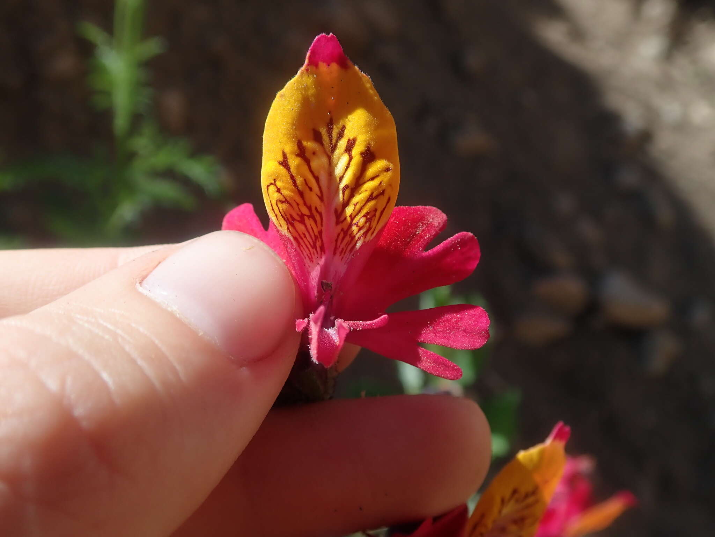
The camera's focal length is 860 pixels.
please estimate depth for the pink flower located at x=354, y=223 About 3.7 inches.
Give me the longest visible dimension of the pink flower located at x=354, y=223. About 1.4 inches.
